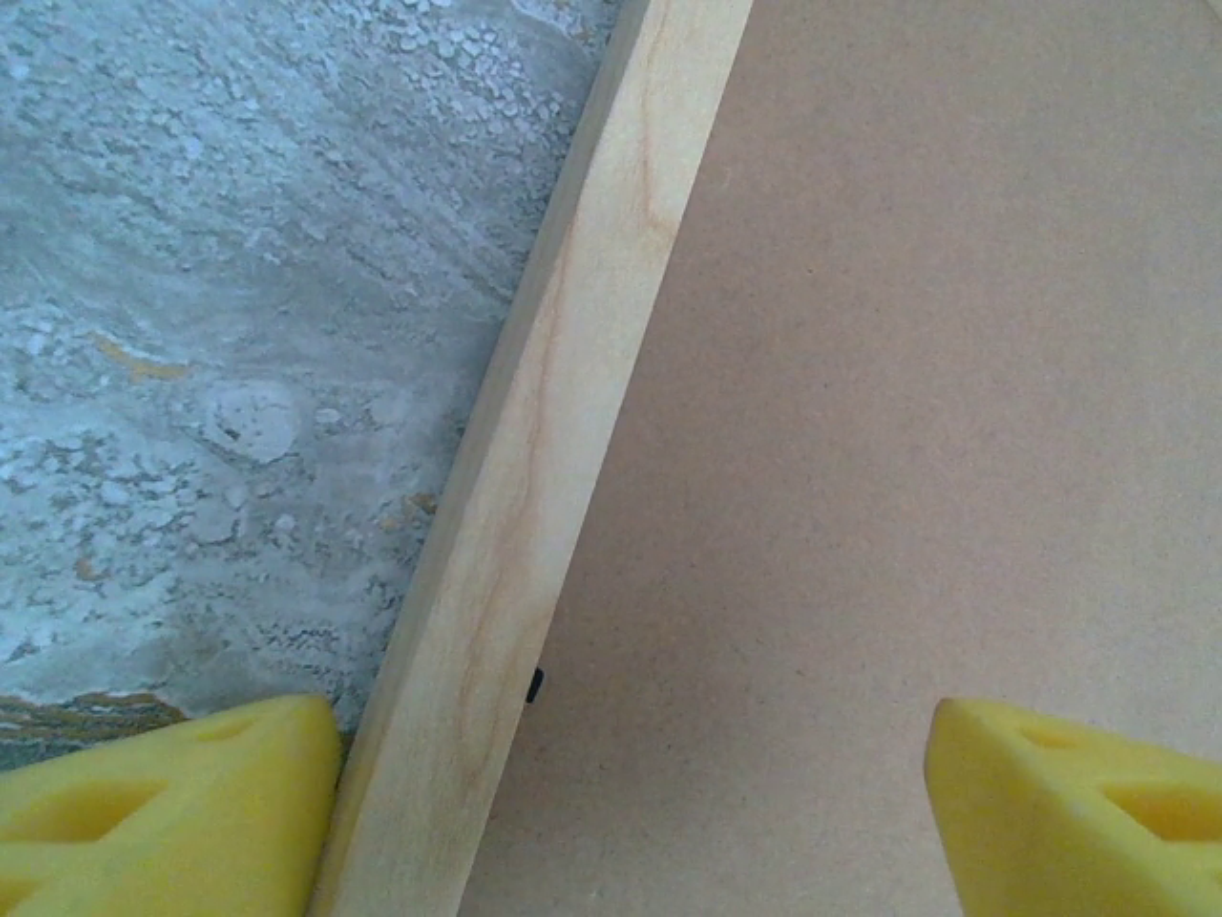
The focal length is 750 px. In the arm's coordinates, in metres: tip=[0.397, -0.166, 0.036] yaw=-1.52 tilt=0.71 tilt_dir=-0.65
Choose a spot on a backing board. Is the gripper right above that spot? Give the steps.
Backing board: at (917, 383)
Where the gripper would land: (563, 705)
Gap right in the picture ≈ 0.073 m
Gap up in the picture ≈ 0.053 m
Picture right, in the arm's axes = (cos(yaw), sin(yaw)) = (cos(-1.52), sin(-1.52)) = (0.051, -0.999)
Picture up, in the arm's axes = (-sin(yaw), cos(yaw)) = (0.999, 0.051)
Move = gap right × picture right + gap up × picture up = 0.073 × (0.051, -0.999) + 0.053 × (0.999, 0.051) = (0.057, -0.070) m
Goal = tip + move = (0.397, -0.166) + (0.057, -0.070) = (0.454, -0.236) m
Length of the move = √(0.057² + (-0.070)²) = 0.090 m
Lined up (within 0.02 m)? 0.090 ≥ 0.02, so no
